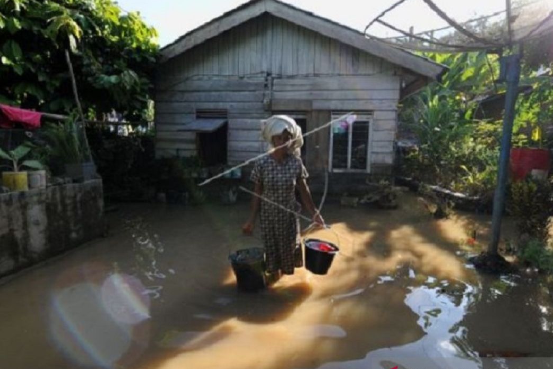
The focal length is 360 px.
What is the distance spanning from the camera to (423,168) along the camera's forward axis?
10.8 metres

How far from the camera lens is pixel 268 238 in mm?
3984

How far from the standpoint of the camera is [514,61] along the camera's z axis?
4314 mm

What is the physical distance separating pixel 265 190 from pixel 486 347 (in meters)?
2.40

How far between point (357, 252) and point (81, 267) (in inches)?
152

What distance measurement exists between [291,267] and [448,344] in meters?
1.67

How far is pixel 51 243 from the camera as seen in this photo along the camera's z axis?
5.20 metres

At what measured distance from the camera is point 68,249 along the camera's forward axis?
5.52 m

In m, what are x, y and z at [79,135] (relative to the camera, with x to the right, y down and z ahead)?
(-3.37, -0.83, 6.22)

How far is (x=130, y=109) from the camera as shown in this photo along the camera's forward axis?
911 centimetres

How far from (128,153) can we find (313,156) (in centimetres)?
484

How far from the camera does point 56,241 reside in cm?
528

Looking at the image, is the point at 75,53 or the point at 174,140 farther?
the point at 174,140

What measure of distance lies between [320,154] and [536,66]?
5375 millimetres

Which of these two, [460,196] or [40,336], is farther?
[460,196]

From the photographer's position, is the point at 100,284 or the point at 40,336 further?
the point at 100,284

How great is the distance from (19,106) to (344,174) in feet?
23.5

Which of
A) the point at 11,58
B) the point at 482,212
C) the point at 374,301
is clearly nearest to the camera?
the point at 374,301

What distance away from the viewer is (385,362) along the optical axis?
111 inches

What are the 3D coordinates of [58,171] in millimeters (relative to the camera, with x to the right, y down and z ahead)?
(-3552, -208, 5931)

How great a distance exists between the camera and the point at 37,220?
4.97 meters

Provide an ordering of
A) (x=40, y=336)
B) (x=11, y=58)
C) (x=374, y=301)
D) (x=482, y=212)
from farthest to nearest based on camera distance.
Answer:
(x=482, y=212) → (x=11, y=58) → (x=374, y=301) → (x=40, y=336)

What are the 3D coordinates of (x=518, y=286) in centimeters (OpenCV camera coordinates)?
(275, 116, 415)
